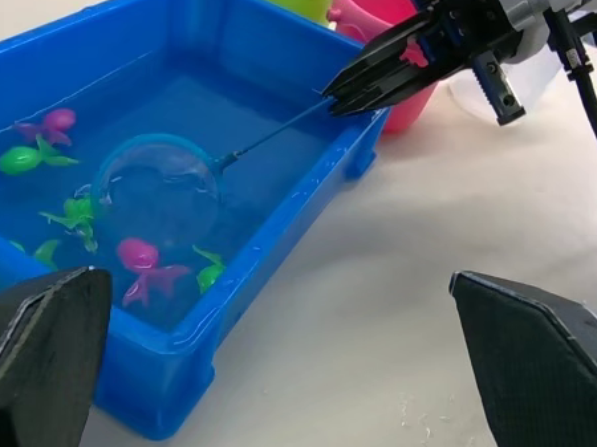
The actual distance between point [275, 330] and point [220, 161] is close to 111 millimetres.
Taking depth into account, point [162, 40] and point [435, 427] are 312 millimetres apart.
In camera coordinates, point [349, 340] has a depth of 267 millimetres.
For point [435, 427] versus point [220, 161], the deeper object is point [220, 161].
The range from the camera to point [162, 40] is 378 millimetres.
